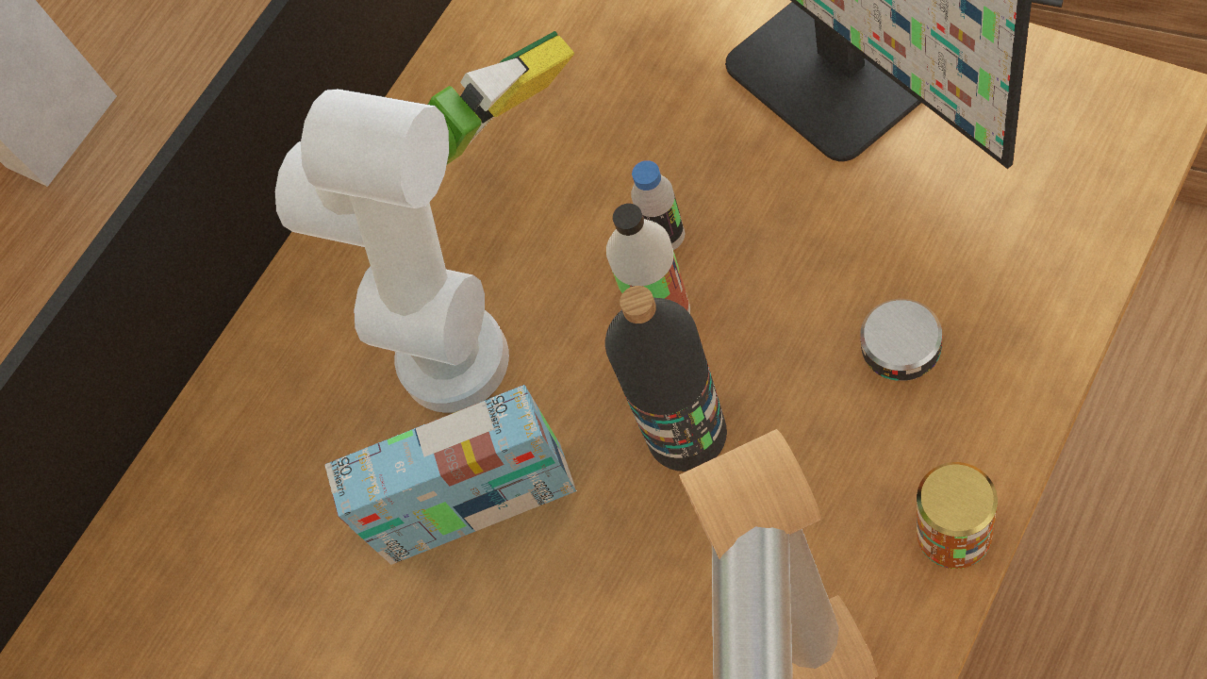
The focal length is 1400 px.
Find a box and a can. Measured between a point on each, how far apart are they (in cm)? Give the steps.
Box: pixel (451, 476), depth ≈ 137.9 cm
Can: pixel (901, 339), depth ≈ 147.4 cm
Gap across the image ≈ 48.3 cm
Depth gap = 147.4 - 137.9 = 9.5 cm
Distance = √(gap across the image² + depth gap²) = √(48.3² + 9.5²) = 49.2 cm
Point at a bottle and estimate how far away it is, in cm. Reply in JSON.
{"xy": [657, 200], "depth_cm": 152.8}
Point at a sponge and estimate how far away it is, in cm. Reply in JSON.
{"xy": [538, 74], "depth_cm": 156.1}
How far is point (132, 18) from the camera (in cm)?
306.0
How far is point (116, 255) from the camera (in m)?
1.483
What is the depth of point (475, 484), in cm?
141.1
